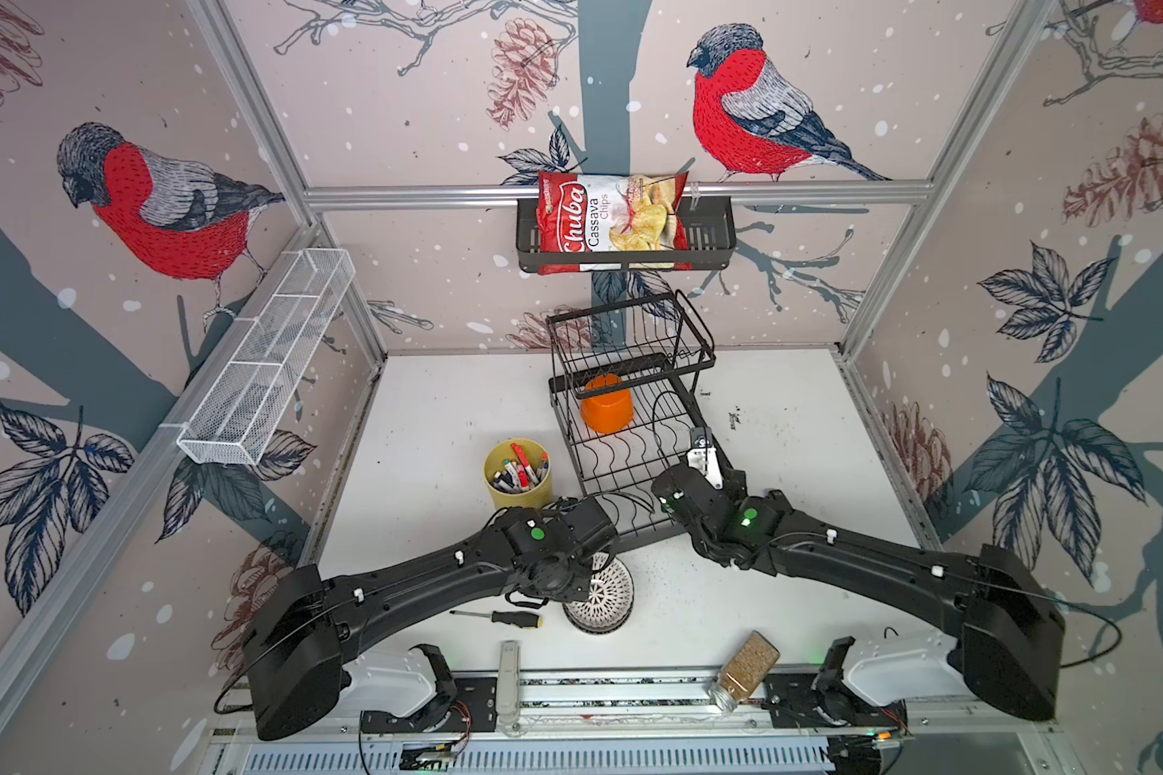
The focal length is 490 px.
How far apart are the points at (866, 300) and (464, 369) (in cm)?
97.2
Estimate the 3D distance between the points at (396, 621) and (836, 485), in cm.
86.3
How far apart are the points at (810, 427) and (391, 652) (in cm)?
91.0
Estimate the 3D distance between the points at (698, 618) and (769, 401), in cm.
52.5
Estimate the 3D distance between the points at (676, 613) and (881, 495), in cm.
48.3
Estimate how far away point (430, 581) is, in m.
0.48
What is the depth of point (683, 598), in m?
0.85
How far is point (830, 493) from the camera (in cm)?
97.8
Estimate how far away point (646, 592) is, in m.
0.86
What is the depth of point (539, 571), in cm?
54.4
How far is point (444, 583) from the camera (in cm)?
48.2
